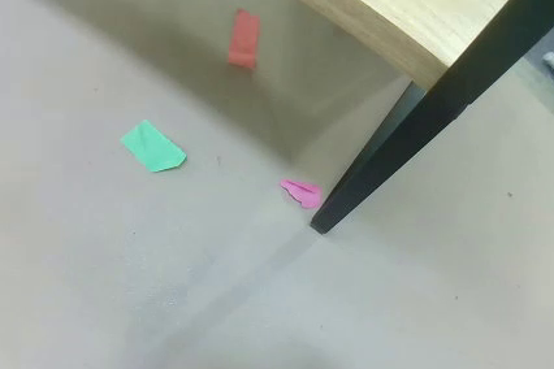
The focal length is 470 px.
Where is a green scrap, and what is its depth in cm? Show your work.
Location: (152, 147)
Edges: (140, 163), (166, 136)
Size in pixels = sqrt((166 - 140)**2 + (163 - 136)**2) = 37 px
Physical size ~ 2.2 cm
Distance from the camera = focal length * physical size / size in pixels = 470 * 2.2 / 37 = 27.9 cm
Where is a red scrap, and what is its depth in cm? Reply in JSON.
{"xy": [243, 38], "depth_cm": 28.7}
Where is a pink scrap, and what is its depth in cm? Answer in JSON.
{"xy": [301, 192], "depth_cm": 27.1}
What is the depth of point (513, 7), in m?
0.078
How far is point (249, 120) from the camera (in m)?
0.276
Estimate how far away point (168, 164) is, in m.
0.266
